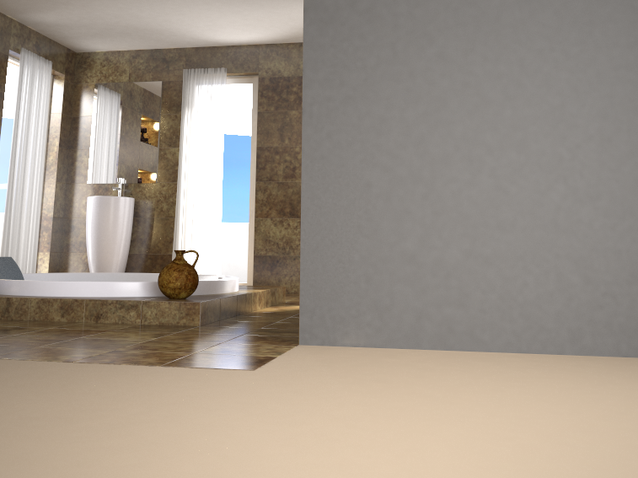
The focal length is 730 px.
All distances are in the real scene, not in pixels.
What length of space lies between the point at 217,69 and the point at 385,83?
449 centimetres

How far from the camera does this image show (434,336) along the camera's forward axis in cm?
318

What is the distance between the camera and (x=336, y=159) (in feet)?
10.7

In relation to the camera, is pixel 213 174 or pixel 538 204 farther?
pixel 213 174

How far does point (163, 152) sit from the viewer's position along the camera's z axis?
7.48 m

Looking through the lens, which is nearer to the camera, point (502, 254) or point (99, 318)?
point (502, 254)

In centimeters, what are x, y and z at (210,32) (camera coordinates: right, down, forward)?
(-107, -201, 691)

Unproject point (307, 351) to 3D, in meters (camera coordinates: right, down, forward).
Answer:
(-0.05, 0.44, 3.10)

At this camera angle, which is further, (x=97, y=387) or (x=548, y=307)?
(x=548, y=307)

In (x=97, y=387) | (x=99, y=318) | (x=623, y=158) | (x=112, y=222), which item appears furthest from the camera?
(x=112, y=222)

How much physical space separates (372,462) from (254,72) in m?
6.24

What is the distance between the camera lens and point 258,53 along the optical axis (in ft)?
24.0

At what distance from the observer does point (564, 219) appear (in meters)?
3.09

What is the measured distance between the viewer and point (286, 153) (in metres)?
7.24

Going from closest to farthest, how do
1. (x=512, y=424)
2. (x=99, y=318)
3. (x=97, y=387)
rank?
(x=512, y=424), (x=97, y=387), (x=99, y=318)

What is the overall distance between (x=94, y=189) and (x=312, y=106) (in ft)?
16.1

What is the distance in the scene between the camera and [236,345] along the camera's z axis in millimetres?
3237

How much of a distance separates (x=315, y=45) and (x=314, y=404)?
1818mm

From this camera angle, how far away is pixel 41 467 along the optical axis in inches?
56.4

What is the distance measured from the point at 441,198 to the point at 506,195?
10.7 inches

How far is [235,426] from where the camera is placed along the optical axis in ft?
5.84

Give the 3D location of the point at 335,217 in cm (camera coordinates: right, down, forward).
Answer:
(7, -10, 327)

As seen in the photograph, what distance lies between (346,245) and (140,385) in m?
1.25
